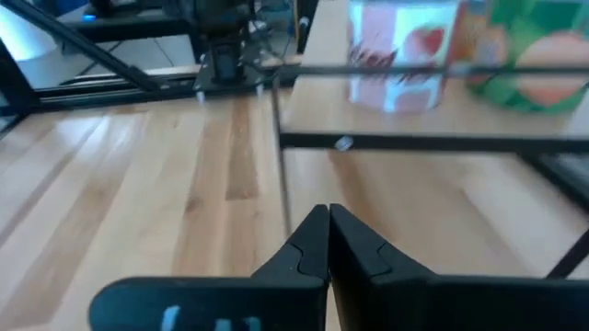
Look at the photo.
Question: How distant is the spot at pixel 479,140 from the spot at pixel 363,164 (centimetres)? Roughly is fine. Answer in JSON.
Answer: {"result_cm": 22}

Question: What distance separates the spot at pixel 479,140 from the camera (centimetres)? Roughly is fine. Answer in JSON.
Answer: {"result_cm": 15}

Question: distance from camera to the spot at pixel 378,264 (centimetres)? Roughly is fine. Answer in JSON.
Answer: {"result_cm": 6}

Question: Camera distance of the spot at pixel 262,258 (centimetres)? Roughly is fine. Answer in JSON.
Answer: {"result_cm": 27}

